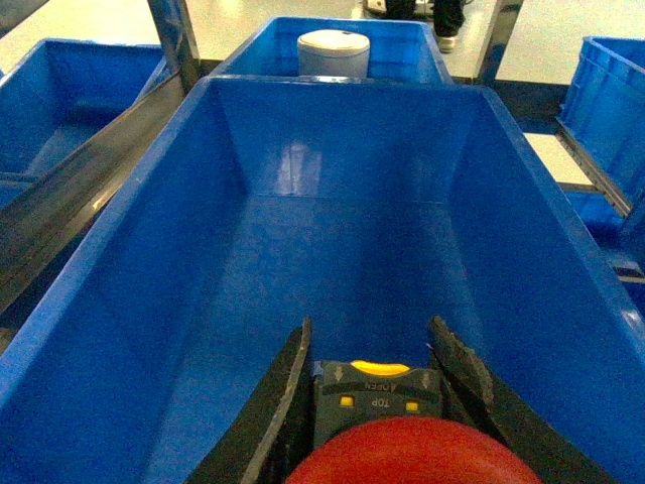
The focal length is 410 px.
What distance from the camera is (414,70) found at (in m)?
0.835

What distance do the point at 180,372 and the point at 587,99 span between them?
2.875 feet

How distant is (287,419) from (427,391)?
3.2cm

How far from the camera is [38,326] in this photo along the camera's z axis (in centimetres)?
22.4

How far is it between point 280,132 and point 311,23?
1.474 ft

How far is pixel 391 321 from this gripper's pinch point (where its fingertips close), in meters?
0.357

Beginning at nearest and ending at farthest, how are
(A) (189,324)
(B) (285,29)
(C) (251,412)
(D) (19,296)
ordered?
(C) (251,412), (A) (189,324), (D) (19,296), (B) (285,29)

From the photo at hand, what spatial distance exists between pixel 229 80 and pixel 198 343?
31.5cm

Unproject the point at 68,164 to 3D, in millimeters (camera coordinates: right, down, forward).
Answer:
(-378, -125, 587)

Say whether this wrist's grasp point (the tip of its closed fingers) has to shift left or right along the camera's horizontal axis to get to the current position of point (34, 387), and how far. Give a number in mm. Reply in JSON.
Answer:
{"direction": "left", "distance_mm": 163}

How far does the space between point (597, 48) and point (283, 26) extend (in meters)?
0.617

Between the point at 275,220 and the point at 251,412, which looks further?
the point at 275,220

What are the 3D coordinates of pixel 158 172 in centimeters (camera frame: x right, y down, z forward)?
(-14.8, -6.8, 35.2)

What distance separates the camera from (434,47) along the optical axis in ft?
2.305

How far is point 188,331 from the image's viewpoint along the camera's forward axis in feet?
1.389

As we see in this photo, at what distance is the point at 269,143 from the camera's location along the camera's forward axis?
55.0 cm

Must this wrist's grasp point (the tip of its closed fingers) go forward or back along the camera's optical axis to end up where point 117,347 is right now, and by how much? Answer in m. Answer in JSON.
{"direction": "forward", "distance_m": 0.191}

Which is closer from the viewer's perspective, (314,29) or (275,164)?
(275,164)

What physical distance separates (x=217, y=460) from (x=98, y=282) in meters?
0.244

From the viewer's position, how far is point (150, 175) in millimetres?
338

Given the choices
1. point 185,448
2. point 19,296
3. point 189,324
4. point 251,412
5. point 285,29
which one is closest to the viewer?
point 251,412

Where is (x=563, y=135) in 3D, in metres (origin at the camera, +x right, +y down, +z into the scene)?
(0.506, -0.253, 0.888)

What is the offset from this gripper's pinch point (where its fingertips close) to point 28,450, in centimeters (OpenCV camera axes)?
(-16.4, 8.0, 11.1)

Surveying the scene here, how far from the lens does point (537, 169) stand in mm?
359

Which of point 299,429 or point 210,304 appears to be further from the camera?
point 210,304

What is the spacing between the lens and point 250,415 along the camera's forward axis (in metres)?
0.070

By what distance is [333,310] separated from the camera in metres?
0.458
